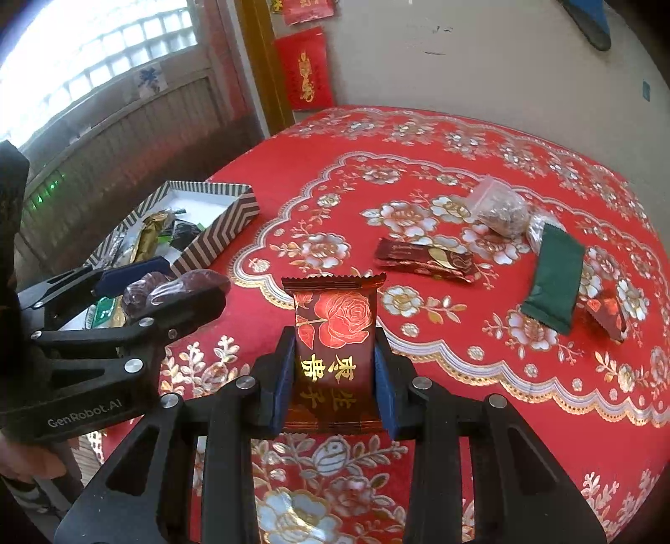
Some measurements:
Is the separation between the green packet seen at 553,280 and the camera under 6.7 cm?
No.
Is the distance from the camera to the dark red bar seen at 425,260 greater than the distance to the upright rose-print snack packet seen at 333,335?
Yes.
whether the spot at pixel 117,321 is farther from the viewer than the spot at pixel 300,166
No.
